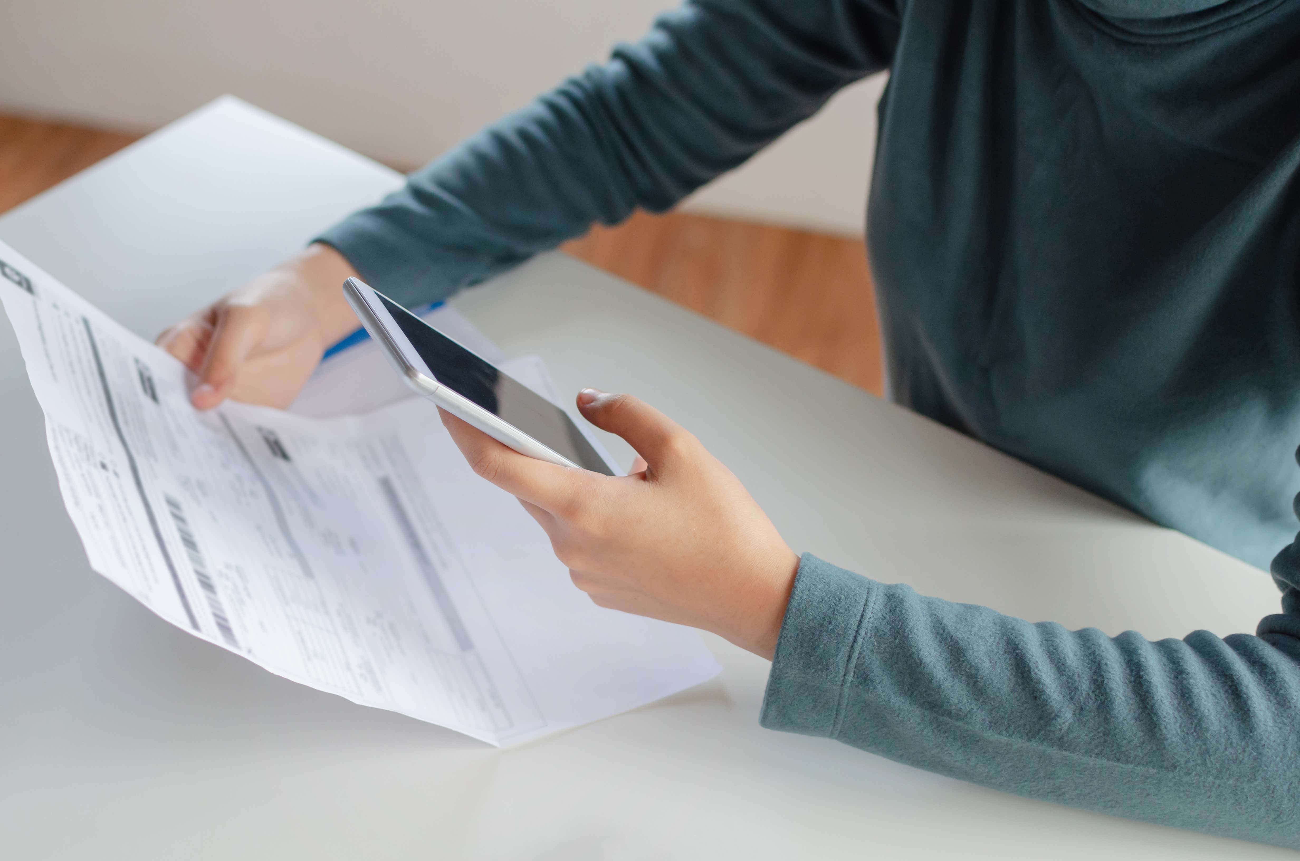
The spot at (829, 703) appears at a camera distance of fifty-seven centimetres.
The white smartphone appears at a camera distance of fifty-five centimetres.
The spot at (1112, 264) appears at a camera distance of seventy centimetres.
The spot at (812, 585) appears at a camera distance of fifty-seven centimetres.
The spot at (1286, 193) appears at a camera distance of sixty-two centimetres.
